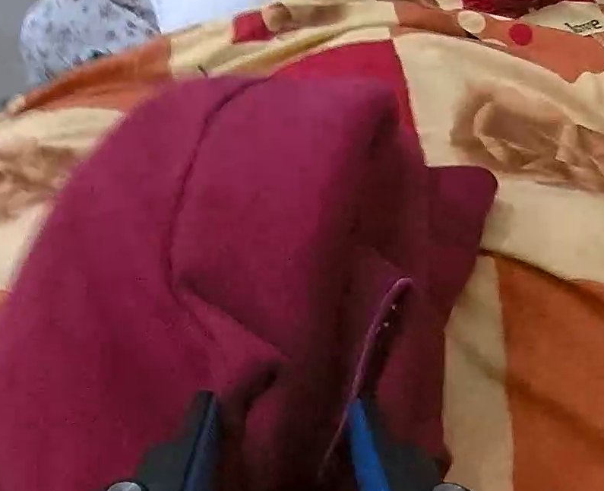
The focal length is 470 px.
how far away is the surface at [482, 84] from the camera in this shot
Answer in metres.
0.343 m

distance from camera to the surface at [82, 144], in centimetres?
42.7 cm

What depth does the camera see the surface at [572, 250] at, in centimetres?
18.7 cm

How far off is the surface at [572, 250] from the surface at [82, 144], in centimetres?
43.0 cm

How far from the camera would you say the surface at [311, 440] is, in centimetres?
11.6 cm

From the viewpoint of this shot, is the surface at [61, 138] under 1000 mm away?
Yep

